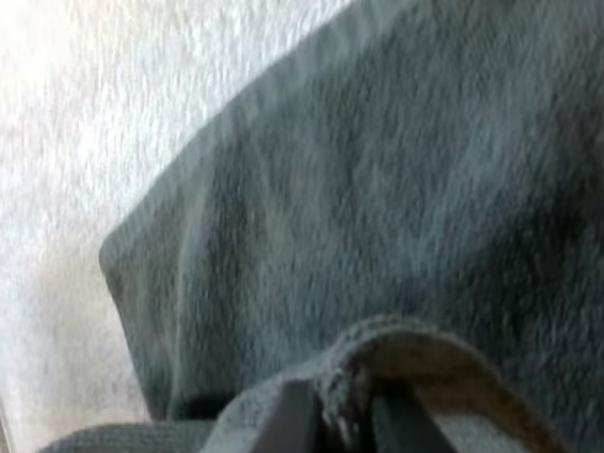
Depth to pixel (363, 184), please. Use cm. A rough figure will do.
15 cm.
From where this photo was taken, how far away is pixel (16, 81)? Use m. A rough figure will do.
0.41 m.
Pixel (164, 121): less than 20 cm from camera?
No.
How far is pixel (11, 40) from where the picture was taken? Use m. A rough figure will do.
0.41 m.
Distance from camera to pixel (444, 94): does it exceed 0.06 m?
Yes.
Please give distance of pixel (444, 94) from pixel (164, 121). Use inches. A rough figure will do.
7 in.
